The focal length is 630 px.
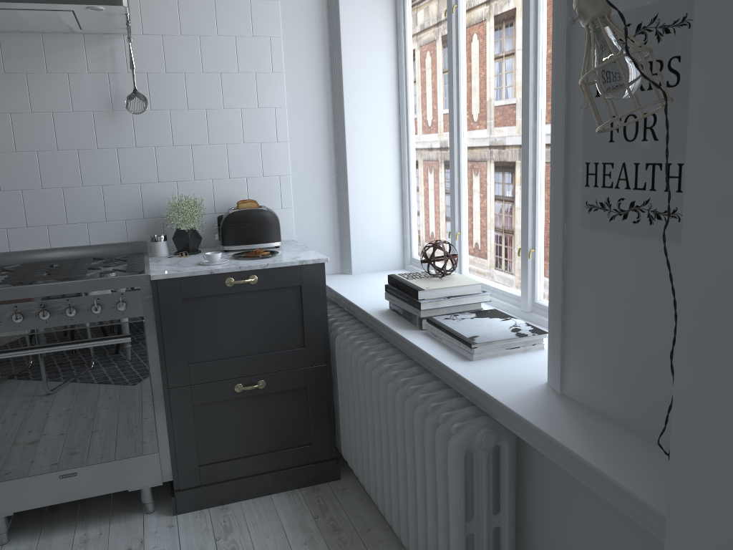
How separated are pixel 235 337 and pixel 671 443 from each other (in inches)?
77.9

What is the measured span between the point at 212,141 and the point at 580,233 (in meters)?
2.07

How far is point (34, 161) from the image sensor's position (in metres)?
2.83

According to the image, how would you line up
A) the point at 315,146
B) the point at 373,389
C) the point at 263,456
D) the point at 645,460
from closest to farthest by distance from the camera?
the point at 645,460, the point at 373,389, the point at 263,456, the point at 315,146

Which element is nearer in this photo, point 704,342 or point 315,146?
point 704,342

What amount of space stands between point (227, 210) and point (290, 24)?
0.96 m

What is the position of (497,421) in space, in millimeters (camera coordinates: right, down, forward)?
(368, 413, 1790)

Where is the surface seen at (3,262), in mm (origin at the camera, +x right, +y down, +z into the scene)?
(-1626, -56, 2842)

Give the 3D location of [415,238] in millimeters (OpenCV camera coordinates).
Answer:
(259, -194, 3347)

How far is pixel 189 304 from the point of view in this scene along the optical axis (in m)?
2.57

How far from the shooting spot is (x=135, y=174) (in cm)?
298

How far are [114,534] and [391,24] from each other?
2.64 m

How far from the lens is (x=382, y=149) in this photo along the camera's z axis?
328 cm

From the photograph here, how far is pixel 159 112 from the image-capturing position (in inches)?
117

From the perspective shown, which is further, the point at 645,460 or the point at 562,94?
the point at 562,94

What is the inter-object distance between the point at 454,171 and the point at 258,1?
1.27 metres

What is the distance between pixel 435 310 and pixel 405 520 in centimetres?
74

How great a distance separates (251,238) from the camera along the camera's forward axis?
298 centimetres

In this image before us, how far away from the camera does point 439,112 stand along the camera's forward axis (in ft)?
9.61

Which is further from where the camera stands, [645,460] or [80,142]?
[80,142]

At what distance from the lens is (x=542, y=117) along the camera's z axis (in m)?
2.19

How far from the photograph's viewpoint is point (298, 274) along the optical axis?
2.69 meters

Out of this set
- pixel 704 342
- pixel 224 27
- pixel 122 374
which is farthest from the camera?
pixel 224 27
